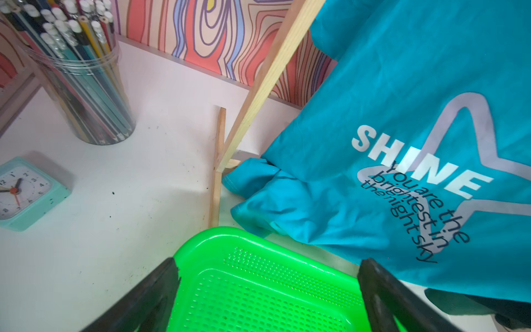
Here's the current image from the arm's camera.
If I poke the turquoise t-shirt located at (397,179) on its left side, will it slide toward the centre of the photo?
no
Of left or right, which half of the picture lacks the part of the turquoise t-shirt located at (397,179)?
left
